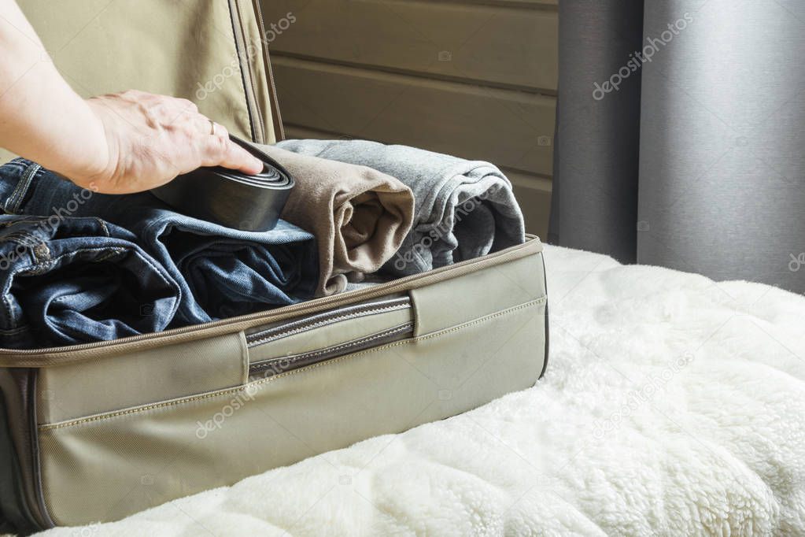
1. Where along the depth axis is the black rolled item located at column 231, row 194, counting from the camera? [centimetres] A rough figure will do.
104cm
2. Need depth of the tan rolled garment located at column 346, row 214 from the camera. [centimetres] A rough figure will do.
109cm
3. Which sits closer to the camera, the spot at pixel column 419, row 283 or the spot at pixel column 2, row 42, in this frame?
the spot at pixel column 2, row 42
4. Compute the depth of the spot at pixel column 739, row 56 in camera coordinates. [centimetres] A rough figure will do.
150cm
5. camera to the spot at pixel column 271, row 430 distance pls
[centimetres] A rough figure will do.
106cm
6. What distance separates the spot at pixel column 2, row 42 from the black rolled item located at column 231, row 194? [centimetres] A rough figure will do.
24cm
